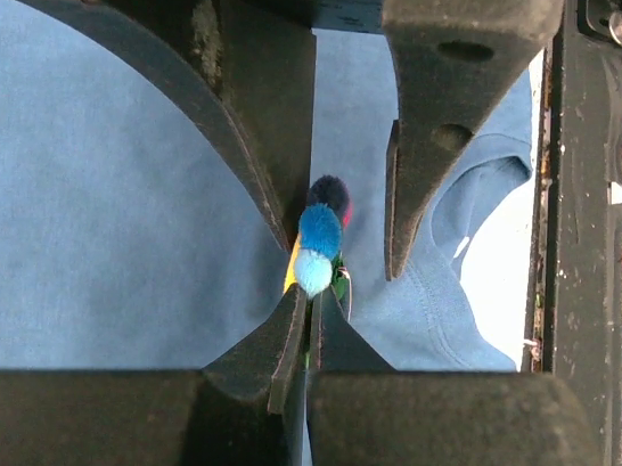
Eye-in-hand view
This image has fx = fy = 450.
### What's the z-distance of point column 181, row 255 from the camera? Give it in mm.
Looks like 218 mm.

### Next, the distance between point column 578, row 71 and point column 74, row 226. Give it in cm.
Estimated: 34.5 cm.

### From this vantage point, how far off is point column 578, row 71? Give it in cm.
It's roughly 31.9 cm from the lens.

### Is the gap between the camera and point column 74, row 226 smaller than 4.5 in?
No

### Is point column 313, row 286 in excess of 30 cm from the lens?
No

